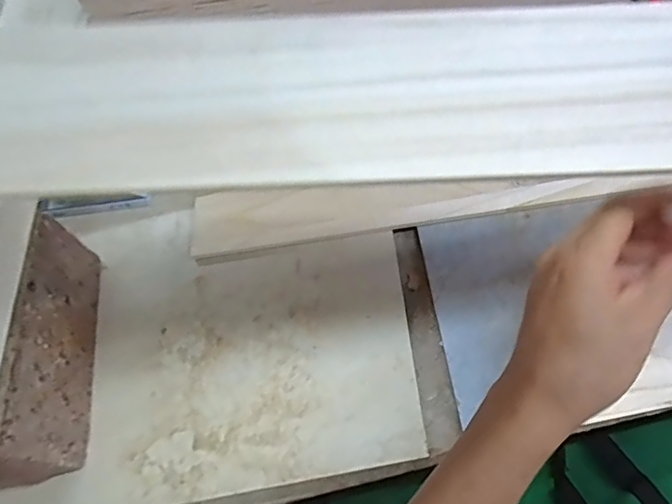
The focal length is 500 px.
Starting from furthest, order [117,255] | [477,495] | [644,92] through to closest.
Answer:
[117,255] > [477,495] > [644,92]

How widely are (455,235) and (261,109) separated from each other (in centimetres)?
31.0

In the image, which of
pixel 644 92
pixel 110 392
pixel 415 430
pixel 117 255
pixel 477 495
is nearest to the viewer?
pixel 644 92

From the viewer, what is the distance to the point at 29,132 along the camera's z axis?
0.845ft

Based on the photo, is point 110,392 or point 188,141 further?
point 110,392

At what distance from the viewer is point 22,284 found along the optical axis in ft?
1.456

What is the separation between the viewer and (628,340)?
0.734ft

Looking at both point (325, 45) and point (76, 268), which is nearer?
point (325, 45)

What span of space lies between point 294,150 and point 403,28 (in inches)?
3.19

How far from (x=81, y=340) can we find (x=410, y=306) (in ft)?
0.982

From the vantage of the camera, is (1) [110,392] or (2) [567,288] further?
(1) [110,392]

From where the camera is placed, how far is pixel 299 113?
0.773ft

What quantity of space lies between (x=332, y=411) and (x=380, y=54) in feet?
1.052

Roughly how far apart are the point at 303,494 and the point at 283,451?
0.124ft

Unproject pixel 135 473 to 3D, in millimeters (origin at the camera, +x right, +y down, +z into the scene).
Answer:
(-159, 181, 466)

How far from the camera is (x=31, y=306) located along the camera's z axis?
0.447m

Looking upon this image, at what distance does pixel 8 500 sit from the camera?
1.578 ft

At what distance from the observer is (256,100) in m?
0.242

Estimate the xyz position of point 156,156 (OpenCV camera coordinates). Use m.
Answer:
(-0.080, -0.045, 0.247)

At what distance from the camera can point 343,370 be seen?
47.2cm

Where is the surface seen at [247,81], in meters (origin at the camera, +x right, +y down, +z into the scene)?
(-0.040, -0.082, 0.245)

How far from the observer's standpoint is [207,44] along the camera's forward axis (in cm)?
25.3

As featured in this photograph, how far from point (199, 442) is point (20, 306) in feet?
0.580
